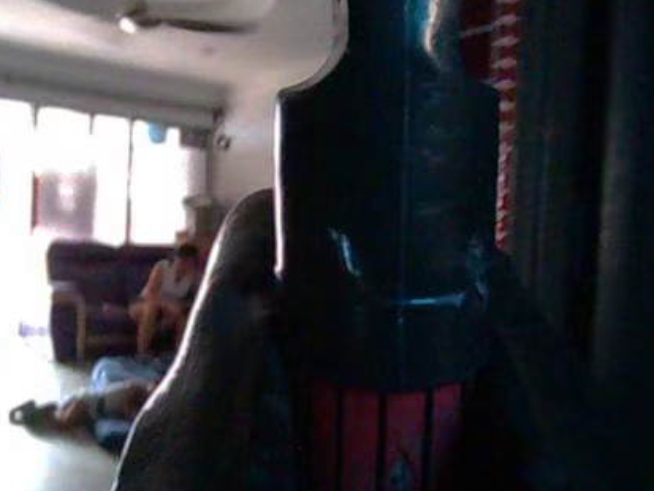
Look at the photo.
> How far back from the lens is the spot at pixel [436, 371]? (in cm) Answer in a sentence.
It's roughly 6.2 cm from the lens.
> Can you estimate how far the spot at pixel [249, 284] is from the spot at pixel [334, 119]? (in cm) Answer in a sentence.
The distance is about 2.1 cm.
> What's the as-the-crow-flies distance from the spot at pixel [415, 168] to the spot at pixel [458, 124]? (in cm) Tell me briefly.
Looks like 0.6 cm.
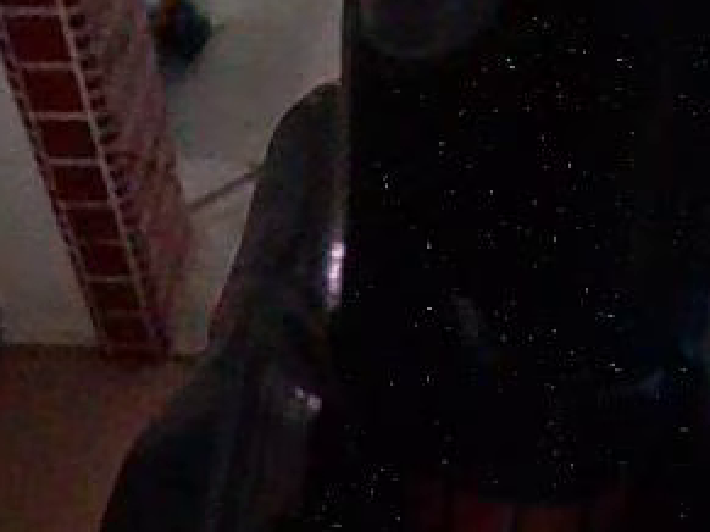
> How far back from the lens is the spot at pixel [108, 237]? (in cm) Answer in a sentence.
It's roughly 90.9 cm from the lens.
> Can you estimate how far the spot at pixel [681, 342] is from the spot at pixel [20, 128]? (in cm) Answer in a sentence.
The distance is about 83.2 cm.
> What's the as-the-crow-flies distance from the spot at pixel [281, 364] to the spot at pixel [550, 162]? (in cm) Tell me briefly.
Looks like 2.3 cm.
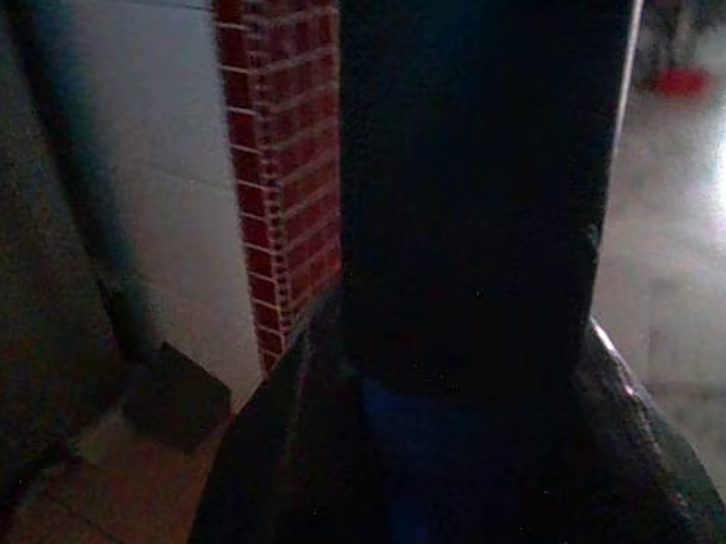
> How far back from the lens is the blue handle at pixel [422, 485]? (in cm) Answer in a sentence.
It's roughly 6.4 cm from the lens.
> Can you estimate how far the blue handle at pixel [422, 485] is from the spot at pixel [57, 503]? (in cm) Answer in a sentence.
The distance is about 110.3 cm.
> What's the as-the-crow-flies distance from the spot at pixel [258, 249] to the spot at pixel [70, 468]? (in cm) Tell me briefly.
Looks like 53.1 cm.
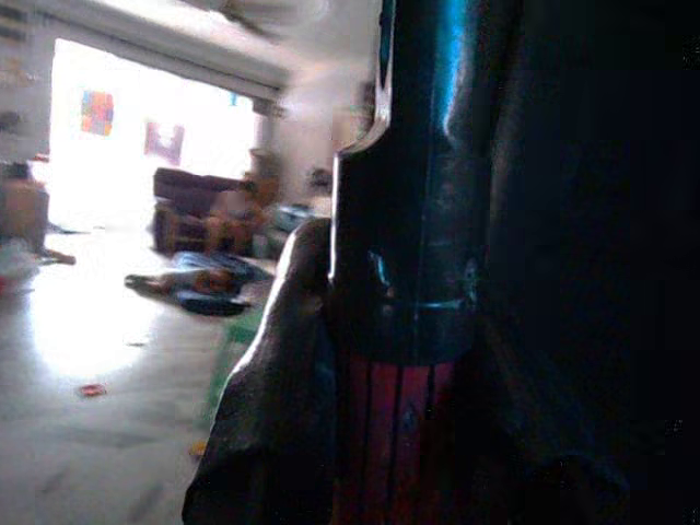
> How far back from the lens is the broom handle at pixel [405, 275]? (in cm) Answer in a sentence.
It's roughly 5.9 cm from the lens.
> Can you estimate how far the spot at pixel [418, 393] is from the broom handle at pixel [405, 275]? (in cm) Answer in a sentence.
The distance is about 1.8 cm.
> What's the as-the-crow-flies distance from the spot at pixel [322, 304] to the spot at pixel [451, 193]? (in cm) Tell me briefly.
Looks like 2.6 cm.
